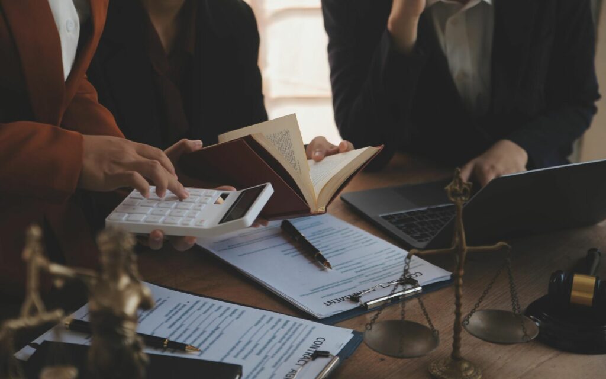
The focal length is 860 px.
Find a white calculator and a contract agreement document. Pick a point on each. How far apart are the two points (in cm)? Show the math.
White calculator: pixel (192, 211), depth ≈ 94.2 cm
Contract agreement document: pixel (312, 278), depth ≈ 98.5 cm
Gap in the image plane ≈ 15.5 cm
Depth gap = 98.5 − 94.2 = 4.3 cm
Distance = √(gap in the image plane² + depth gap²) = √(15.5² + 4.3²) = 16.1 cm
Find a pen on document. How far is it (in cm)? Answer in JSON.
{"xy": [145, 337], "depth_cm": 84.5}
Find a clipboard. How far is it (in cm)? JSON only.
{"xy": [334, 357], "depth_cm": 81.9}
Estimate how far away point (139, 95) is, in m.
1.31
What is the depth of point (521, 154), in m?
1.37
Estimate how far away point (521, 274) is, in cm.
100.3
